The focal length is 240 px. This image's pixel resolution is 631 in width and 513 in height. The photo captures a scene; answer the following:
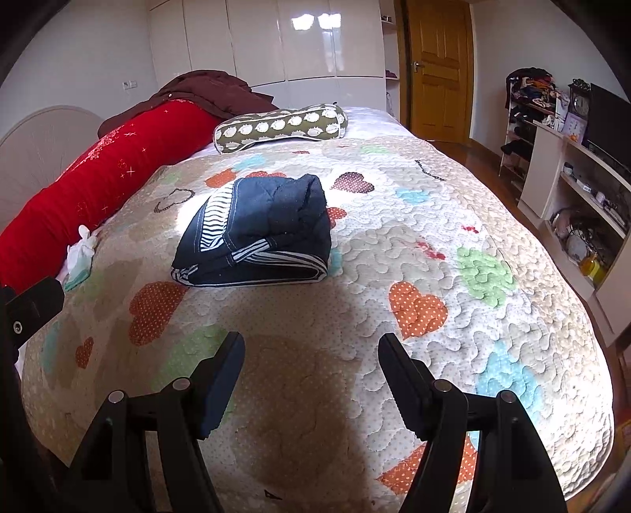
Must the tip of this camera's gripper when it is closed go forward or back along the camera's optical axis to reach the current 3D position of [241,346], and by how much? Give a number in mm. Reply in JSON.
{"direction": "back", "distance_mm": 20}

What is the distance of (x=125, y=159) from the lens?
17.99 inches

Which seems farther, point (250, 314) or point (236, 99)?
point (236, 99)

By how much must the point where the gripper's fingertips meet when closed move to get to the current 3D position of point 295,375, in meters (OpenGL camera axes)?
(-0.013, -0.041, -0.042)

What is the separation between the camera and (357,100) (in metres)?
1.676

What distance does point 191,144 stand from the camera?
2.333ft

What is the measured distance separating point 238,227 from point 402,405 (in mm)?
222

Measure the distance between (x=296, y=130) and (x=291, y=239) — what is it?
0.512 metres

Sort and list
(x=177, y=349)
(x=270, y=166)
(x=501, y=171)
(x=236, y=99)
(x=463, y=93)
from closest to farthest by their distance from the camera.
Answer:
(x=177, y=349) → (x=270, y=166) → (x=236, y=99) → (x=501, y=171) → (x=463, y=93)

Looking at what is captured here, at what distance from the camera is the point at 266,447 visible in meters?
0.133

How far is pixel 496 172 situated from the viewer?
5.568ft

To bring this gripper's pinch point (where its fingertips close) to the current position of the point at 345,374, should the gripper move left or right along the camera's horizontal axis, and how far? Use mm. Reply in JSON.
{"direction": "right", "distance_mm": 24}

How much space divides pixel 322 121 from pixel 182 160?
51.6cm

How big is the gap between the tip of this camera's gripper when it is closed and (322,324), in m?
0.074

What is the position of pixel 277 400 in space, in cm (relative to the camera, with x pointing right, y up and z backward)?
(-2.4, -9.3, -15.8)

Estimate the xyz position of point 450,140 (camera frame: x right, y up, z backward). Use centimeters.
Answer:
(168.8, 159.5, -226.6)

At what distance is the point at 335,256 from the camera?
0.851ft

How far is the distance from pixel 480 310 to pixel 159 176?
0.800 m

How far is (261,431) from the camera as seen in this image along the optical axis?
14.1 centimetres

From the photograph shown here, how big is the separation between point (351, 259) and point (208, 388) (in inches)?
8.03

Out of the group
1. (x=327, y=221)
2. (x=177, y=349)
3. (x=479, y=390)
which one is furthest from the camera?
(x=327, y=221)

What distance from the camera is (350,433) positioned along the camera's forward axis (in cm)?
13.6

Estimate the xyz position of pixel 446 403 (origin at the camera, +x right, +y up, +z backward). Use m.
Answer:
(0.044, -0.043, -0.062)

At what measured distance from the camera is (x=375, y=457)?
0.402ft

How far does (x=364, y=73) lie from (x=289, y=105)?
0.713 metres

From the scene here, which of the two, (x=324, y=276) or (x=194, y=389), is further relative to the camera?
(x=324, y=276)
